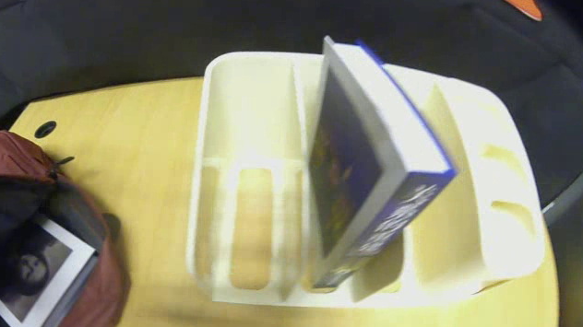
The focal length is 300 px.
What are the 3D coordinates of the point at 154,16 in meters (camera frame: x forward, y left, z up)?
(0.373, 0.178, 0.273)

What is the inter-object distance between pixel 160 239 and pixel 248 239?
0.374 feet

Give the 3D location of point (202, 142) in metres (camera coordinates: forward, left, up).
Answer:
(0.252, 0.076, 0.022)

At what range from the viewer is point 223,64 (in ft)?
0.94

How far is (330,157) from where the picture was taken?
0.841 ft

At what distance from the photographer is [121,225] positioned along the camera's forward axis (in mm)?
340

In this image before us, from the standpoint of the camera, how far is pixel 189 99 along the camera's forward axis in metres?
0.52

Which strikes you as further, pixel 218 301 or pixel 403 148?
pixel 218 301

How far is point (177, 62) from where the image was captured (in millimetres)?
485

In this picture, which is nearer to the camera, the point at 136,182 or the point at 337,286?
the point at 337,286

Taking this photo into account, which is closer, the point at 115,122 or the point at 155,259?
the point at 155,259

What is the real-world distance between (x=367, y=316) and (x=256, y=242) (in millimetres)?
171

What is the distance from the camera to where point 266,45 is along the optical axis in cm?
46.6

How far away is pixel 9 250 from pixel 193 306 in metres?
0.27

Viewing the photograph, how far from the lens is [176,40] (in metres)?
0.43

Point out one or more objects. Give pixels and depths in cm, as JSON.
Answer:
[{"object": "rack", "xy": [253, 193], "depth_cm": 38.3}]

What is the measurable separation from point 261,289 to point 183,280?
0.311 feet

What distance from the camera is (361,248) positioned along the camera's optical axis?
201mm
